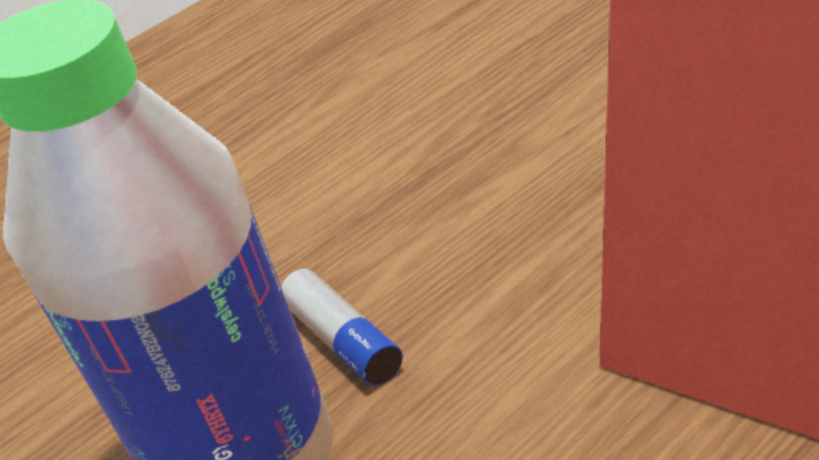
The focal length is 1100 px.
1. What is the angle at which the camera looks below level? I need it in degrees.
39°
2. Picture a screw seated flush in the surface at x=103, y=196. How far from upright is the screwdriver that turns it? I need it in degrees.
62°
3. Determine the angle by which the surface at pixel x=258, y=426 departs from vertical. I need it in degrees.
0°
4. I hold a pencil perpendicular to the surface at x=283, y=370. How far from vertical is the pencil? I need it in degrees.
90°
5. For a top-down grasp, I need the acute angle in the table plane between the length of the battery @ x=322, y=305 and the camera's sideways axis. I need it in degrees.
54°
